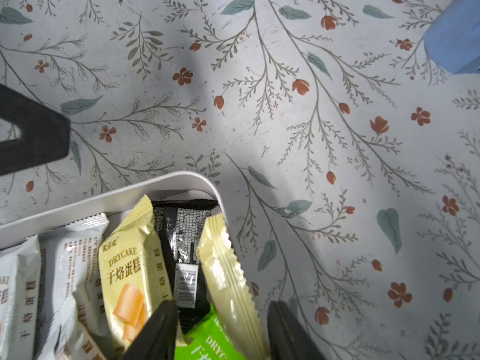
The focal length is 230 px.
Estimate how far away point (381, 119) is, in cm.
20.5
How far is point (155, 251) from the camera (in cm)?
14.0
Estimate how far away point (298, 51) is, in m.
0.22
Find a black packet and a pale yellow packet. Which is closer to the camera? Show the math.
Black packet: pixel (181, 217), depth ≈ 15.3 cm
Pale yellow packet: pixel (231, 296), depth ≈ 9.7 cm
Depths: 9.7 < 15.3
Closer to the camera: pale yellow packet
